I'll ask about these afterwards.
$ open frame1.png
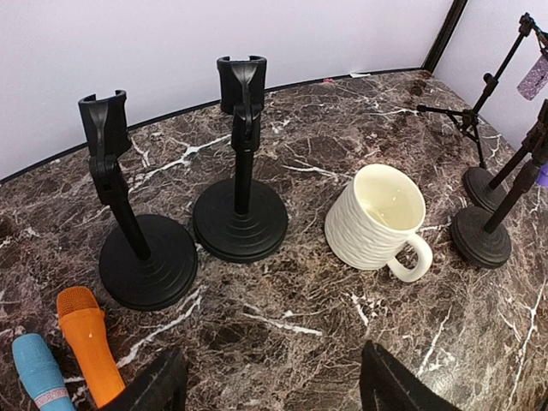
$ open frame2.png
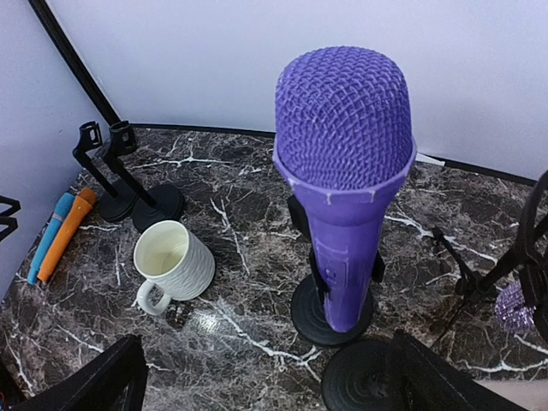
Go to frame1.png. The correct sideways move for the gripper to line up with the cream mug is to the right.
